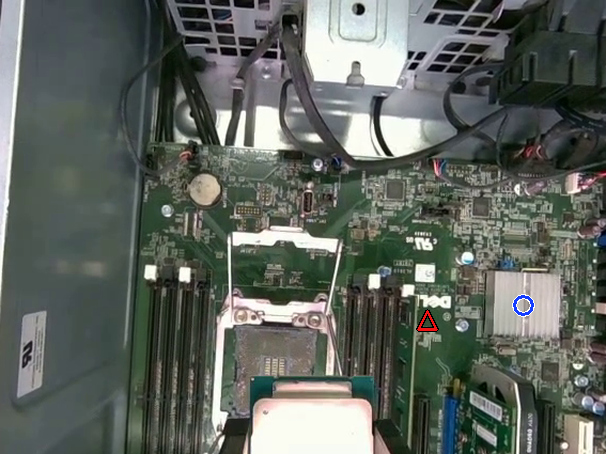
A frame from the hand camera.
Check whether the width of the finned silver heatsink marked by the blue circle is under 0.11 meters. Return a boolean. true
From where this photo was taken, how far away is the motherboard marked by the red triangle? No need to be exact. approx. 0.28 meters
